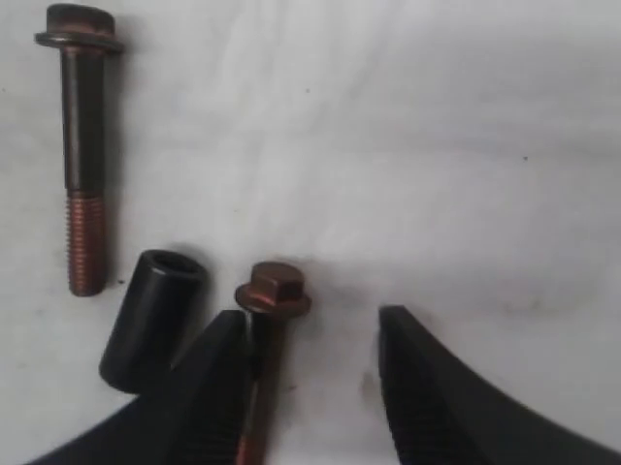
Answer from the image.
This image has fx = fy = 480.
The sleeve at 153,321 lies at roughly 4.8 inches from the camera.
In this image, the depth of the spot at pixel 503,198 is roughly 5.0 inches.
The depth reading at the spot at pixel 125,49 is 5.0 inches.
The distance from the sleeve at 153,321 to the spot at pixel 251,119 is 2.3 inches.
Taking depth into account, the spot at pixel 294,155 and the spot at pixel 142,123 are 1.7 inches apart.
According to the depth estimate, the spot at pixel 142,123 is 5.1 inches from the camera.
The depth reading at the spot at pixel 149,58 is 5.0 inches.
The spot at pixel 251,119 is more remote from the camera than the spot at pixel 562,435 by 2.4 inches.
